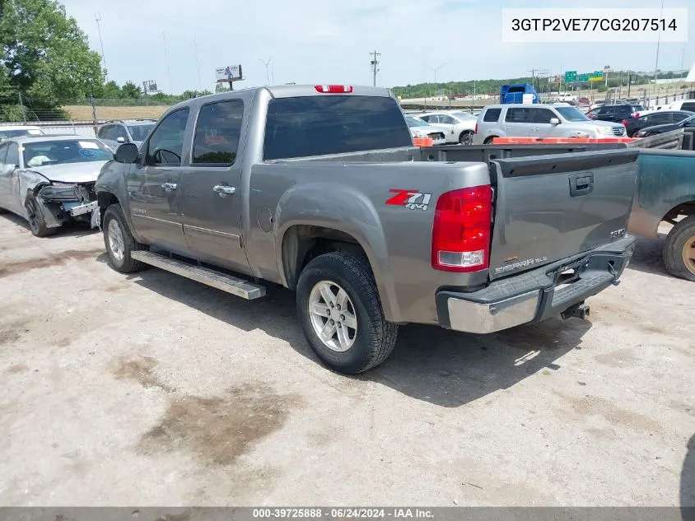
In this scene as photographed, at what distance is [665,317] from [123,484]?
4.42m

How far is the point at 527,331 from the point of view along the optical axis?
459 centimetres

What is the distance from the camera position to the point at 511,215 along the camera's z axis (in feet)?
10.3

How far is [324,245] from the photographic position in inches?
163

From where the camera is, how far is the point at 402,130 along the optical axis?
17.0 feet

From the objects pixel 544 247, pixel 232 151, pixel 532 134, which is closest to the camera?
pixel 544 247

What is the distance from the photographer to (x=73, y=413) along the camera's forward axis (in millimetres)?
3618

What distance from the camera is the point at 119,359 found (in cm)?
440

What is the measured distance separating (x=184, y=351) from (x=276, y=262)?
1.11 meters

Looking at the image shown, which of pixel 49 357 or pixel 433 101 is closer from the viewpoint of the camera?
pixel 49 357

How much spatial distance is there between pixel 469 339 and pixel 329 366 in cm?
124

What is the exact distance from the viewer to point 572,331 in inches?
180

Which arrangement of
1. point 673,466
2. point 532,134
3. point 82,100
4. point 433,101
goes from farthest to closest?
1. point 433,101
2. point 82,100
3. point 532,134
4. point 673,466

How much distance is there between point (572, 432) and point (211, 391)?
234 cm

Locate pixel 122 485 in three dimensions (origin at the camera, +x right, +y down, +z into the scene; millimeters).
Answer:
(-1182, 1179, 2888)

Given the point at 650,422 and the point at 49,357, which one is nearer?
the point at 650,422

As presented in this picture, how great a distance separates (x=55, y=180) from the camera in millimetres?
8941

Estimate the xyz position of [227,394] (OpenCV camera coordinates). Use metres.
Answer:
(-0.82, 0.92, 3.77)

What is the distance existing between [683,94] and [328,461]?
189ft

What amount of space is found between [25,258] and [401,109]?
600 centimetres

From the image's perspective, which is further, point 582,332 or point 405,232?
point 582,332

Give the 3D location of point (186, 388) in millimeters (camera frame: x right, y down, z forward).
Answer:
(-1139, 908, 3892)

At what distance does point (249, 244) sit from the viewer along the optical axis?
4398mm
